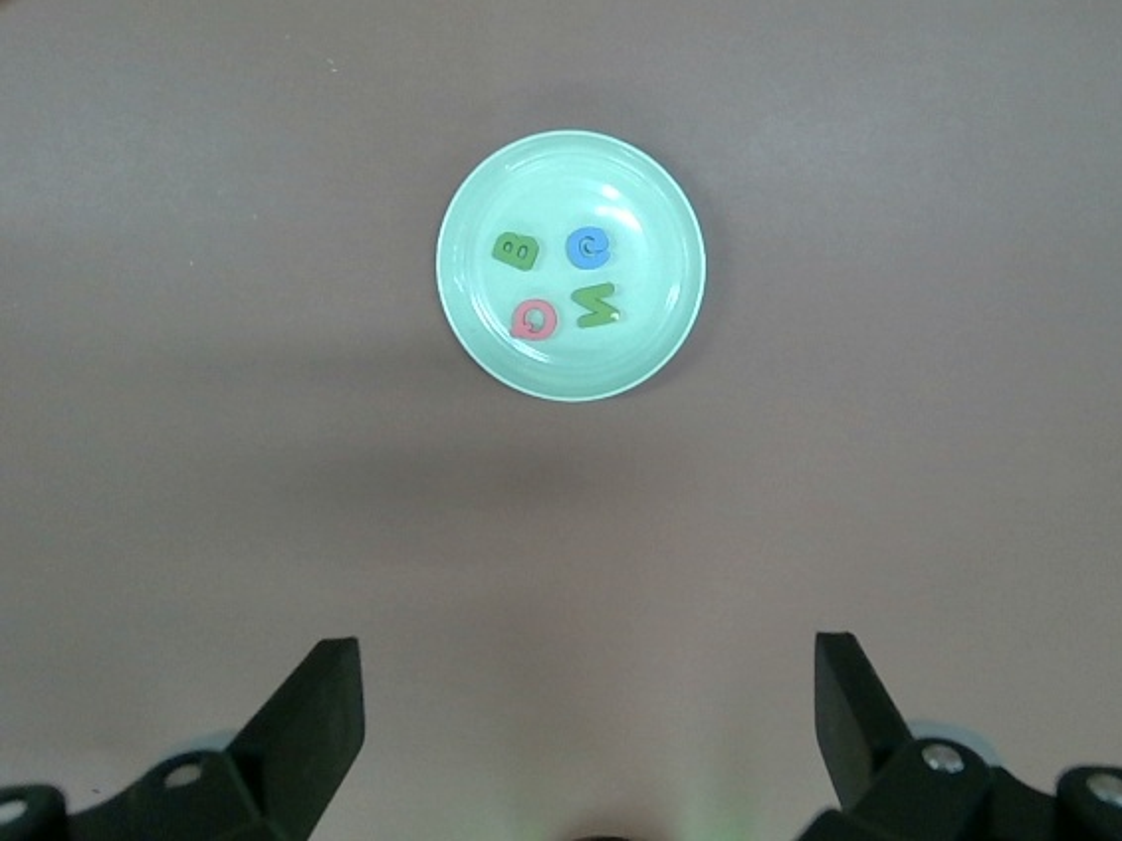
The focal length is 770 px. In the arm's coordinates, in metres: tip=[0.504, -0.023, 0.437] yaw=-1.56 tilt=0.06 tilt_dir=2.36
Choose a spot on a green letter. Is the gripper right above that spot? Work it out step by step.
Green letter: at (587, 296)
Where the gripper would land: (644, 356)
Gap right in the picture ≈ -0.044 m
Gap up in the picture ≈ 0.045 m
Picture right, in the arm's axes = (cos(yaw), sin(yaw)) = (cos(-1.56), sin(-1.56)) = (0.011, -1.000)
Picture up, in the arm's axes = (-sin(yaw), cos(yaw)) = (1.000, 0.011)
Move = gap right × picture right + gap up × picture up = -0.044 × (0.011, -1.000) + 0.045 × (1.000, 0.011) = (0.045, 0.044) m
Target = tip + move = (0.504, -0.023) + (0.045, 0.044) = (0.549, 0.021) m
Length of the move = √(0.045² + 0.044²) = 0.063 m
Lined up (within 0.02 m)? 0.063 ≥ 0.02, so no
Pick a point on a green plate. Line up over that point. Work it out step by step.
Green plate: at (569, 250)
Where the gripper would land: (644, 356)
Gap right in the picture ≈ -0.056 m
Gap up in the picture ≈ 0.081 m
Picture right, in the arm's axes = (cos(yaw), sin(yaw)) = (cos(-1.56), sin(-1.56)) = (0.011, -1.000)
Picture up, in the arm's axes = (-sin(yaw), cos(yaw)) = (1.000, 0.011)
Move = gap right × picture right + gap up × picture up = -0.056 × (0.011, -1.000) + 0.081 × (1.000, 0.011) = (0.080, 0.057) m
Target = tip + move = (0.504, -0.023) + (0.080, 0.057) = (0.584, 0.034) m
Length of the move = √(0.080² + 0.057²) = 0.098 m
Lined up to begin with (within 0.02 m)? 0.098 ≥ 0.02, so no
